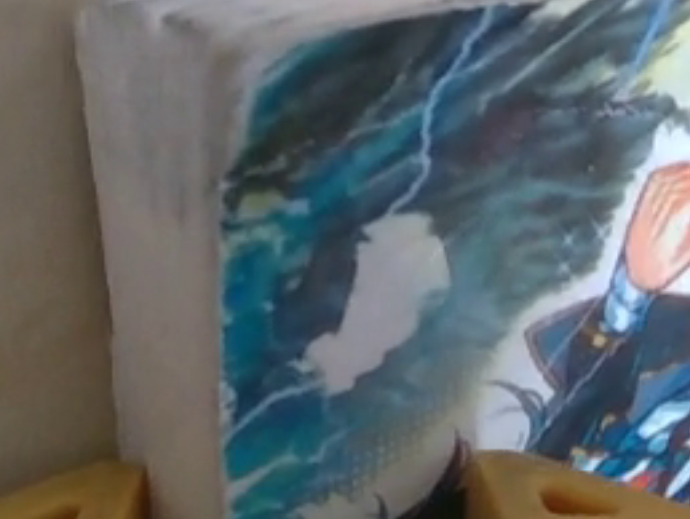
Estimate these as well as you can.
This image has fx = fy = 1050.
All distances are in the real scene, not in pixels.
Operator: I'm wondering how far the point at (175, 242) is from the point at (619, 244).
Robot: 4.2 cm
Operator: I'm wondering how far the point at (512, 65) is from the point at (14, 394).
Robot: 5.0 cm
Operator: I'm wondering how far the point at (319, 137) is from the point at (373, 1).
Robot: 1.2 cm
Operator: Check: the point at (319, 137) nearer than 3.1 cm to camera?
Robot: nope
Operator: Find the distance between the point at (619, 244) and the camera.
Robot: 9.6 cm
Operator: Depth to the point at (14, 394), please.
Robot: 9.0 cm
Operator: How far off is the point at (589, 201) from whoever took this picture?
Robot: 9.1 cm
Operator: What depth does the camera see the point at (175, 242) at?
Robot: 7.6 cm
